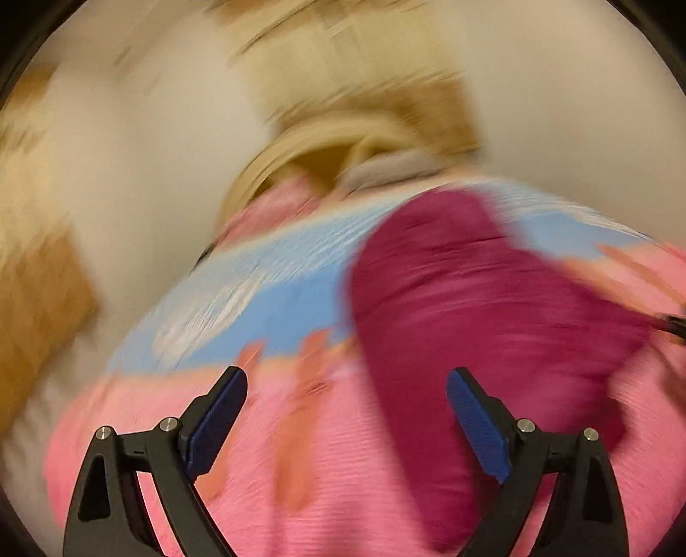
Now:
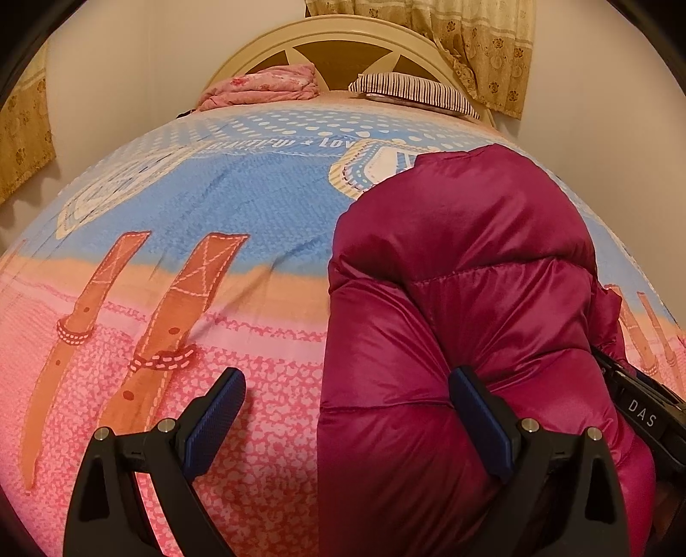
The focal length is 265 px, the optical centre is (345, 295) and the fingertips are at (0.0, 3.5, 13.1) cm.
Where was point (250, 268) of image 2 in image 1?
[336, 345]
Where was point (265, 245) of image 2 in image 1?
[343, 329]
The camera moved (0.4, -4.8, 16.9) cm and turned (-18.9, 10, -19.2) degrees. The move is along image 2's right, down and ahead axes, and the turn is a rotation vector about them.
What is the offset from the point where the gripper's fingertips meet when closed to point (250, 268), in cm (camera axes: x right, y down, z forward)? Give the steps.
Same point in image 1: (336, 345)
Lens distortion: too large to triangulate
Depth by eye ≈ 18.5 cm
Right of the camera ≈ -7.0 cm
Down from the camera ≈ -2.0 cm
Offset = (right, down, depth) - fingertips = (-7.0, -2.0, 18.5) - (0.0, 3.5, 13.1) = (-7.0, -5.5, 5.4) cm
Between the fingers? no
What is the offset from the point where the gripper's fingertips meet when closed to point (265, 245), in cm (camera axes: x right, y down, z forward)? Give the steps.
Same point in image 1: (343, 329)
Lens distortion: too large to triangulate
Depth by eye ≈ 20.4 cm
Right of the camera ≈ -6.5 cm
Down from the camera ≈ -4.0 cm
Offset = (right, down, depth) - fingertips = (-6.5, -4.0, 20.4) - (0.0, 3.5, 13.1) = (-6.5, -7.5, 7.3) cm
Between the fingers? no
